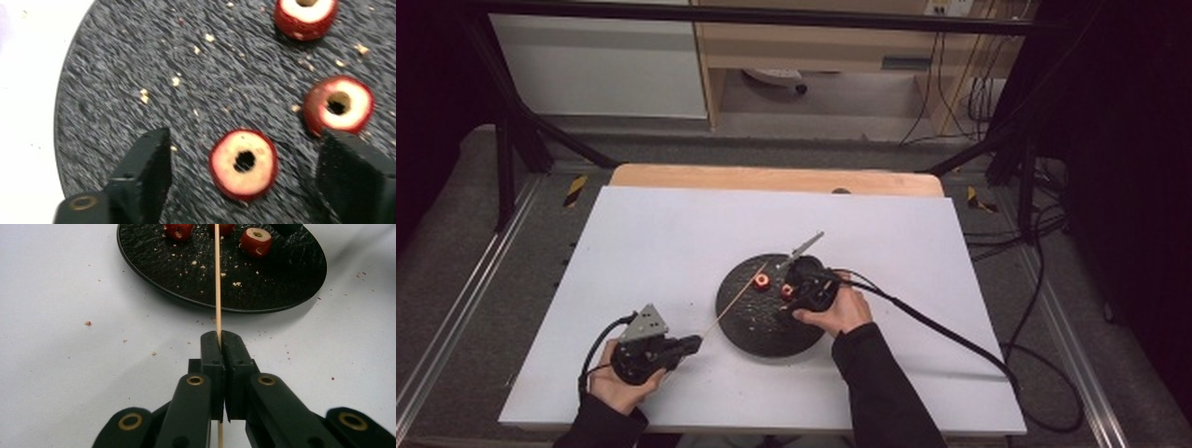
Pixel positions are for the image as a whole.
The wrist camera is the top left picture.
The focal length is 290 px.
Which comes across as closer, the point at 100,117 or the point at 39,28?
the point at 100,117

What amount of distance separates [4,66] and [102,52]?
0.081m

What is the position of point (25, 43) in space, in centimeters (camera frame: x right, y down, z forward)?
(-10.9, -4.3, 19.2)

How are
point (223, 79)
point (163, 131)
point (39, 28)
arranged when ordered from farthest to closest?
point (39, 28)
point (223, 79)
point (163, 131)

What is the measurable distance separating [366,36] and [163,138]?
11.2cm

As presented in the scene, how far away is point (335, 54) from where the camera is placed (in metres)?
0.138

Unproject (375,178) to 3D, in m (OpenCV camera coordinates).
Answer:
(0.043, 0.016, 0.065)

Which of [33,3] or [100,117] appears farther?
[33,3]

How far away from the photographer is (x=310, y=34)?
0.133 meters

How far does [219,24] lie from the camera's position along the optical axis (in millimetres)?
155

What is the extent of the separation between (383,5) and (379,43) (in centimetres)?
1.9

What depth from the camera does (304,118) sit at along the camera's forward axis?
127mm

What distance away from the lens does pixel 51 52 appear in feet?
0.611

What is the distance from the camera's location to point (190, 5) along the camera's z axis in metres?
0.159

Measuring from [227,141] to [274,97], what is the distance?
0.126 feet

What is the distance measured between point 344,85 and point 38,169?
6.58 inches

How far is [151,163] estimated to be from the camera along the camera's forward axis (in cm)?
7.9

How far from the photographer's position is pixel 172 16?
0.159 metres

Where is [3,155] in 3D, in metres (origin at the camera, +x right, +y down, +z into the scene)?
(-0.114, 0.026, 0.175)

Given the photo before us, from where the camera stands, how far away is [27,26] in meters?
0.196

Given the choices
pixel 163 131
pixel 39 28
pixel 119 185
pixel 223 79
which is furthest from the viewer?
pixel 39 28

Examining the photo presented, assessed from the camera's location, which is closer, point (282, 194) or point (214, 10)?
point (282, 194)

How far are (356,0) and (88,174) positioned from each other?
0.157 metres
